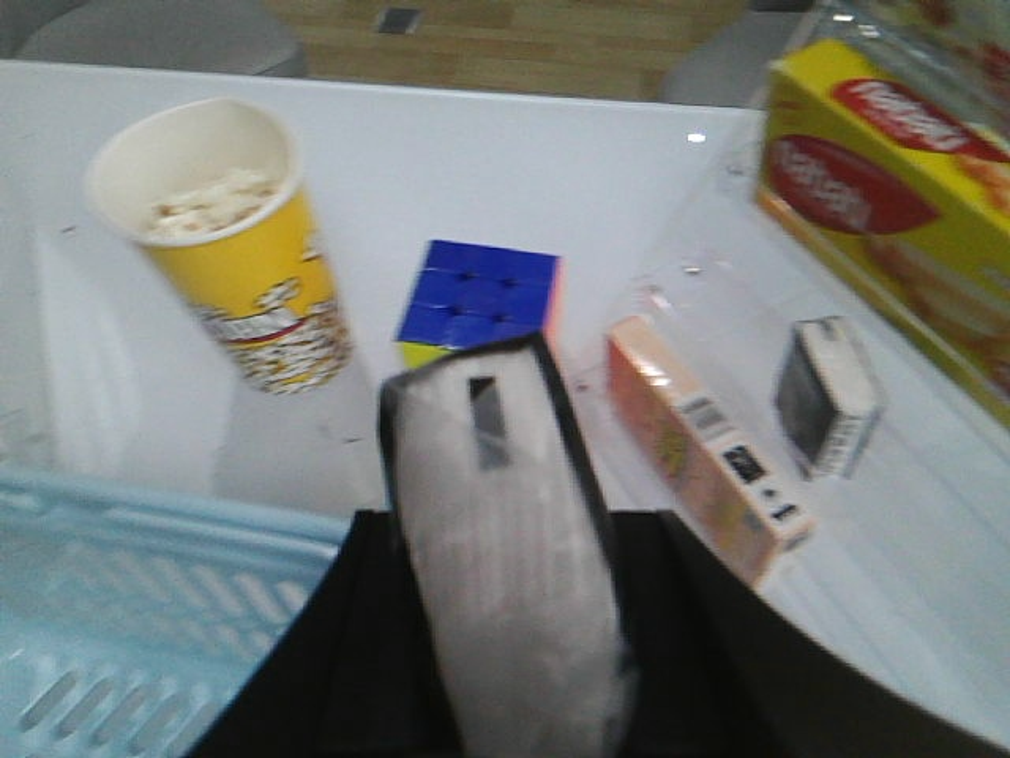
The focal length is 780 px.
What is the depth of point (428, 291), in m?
0.487
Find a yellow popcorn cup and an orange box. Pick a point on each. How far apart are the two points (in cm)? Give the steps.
Yellow popcorn cup: pixel (250, 277), depth ~ 44.0 cm
Orange box: pixel (889, 188), depth ~ 34.4 cm
Offset in the image plane ~ 31.3 cm
Depth offset = 44.0 - 34.4 = 9.6 cm
Straight-line distance = sqrt(offset in the image plane**2 + depth offset**2) = sqrt(31.3**2 + 9.6**2) = 32.7 cm
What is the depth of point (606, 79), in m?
2.068
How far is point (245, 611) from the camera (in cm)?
35.5
